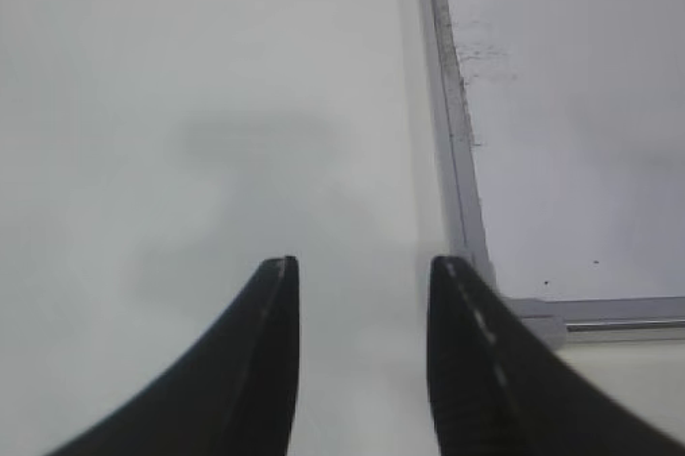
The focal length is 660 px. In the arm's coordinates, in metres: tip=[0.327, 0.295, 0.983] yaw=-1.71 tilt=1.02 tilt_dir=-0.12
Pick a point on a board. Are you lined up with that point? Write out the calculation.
Board: pixel (620, 31)
Where the gripper would land if lowered vertically: below the image
Error right in the image ~ 0.163 m
Error up in the image ~ 0.267 m
Image right, in the arm's axes = (cos(yaw), sin(yaw)) = (cos(-1.71), sin(-1.71)) = (-0.139, -0.990)
Image up, in the arm's axes = (-sin(yaw), cos(yaw)) = (0.990, -0.139)
Move = error right * image right + error up * image up = 0.163 * (-0.139, -0.990) + 0.267 * (0.990, -0.139) = (0.242, -0.198) m
Goal = tip + move = (0.327, 0.295) + (0.242, -0.198) = (0.569, 0.097) m
Distance to move = sqrt(0.242**2 + (-0.198)**2) = 0.313 m
Lined up (within 0.02 m)? 0.313 >= 0.02, so no
